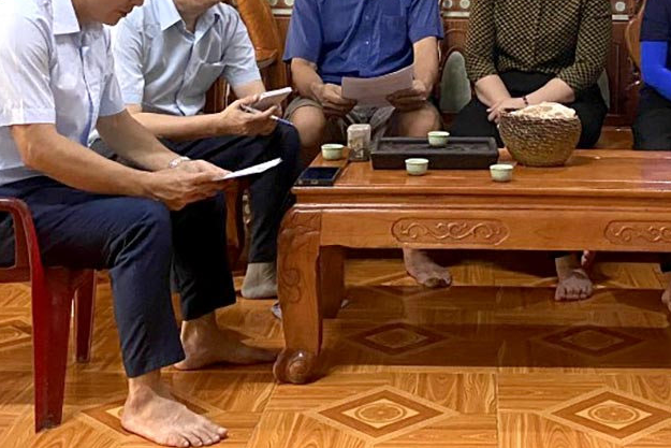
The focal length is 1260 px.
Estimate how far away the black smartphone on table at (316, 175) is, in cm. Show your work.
Endpoints: (298, 176), (339, 176)
True size ~ 9.6 cm
Size in the image = 339 - 298 = 41 px
Distance from the camera = focal length * true size / size in the image = 1260 * 9.6 / 41 = 295.0 cm
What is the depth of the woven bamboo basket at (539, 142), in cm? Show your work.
Endpoints: (498, 131), (580, 131)
True size ~ 20.4 cm
Size in the image = 580 - 498 = 82 px
Distance from the camera = focal length * true size / size in the image = 1260 * 20.4 / 82 = 313.5 cm
